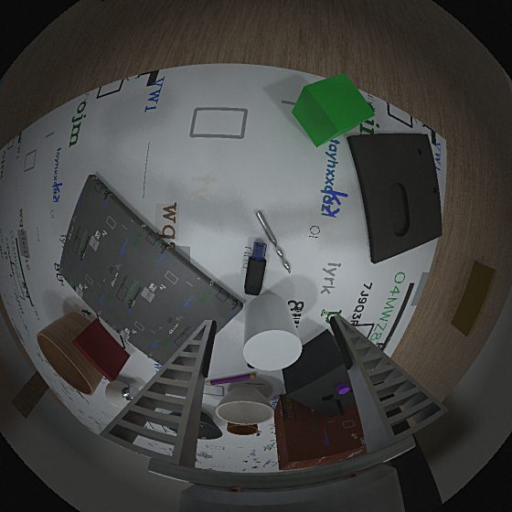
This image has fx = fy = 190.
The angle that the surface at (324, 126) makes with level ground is 90°.
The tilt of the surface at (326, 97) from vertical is 90°.
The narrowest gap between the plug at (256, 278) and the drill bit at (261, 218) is 4 millimeters.
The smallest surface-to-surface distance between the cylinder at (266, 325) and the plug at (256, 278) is 6 millimeters.
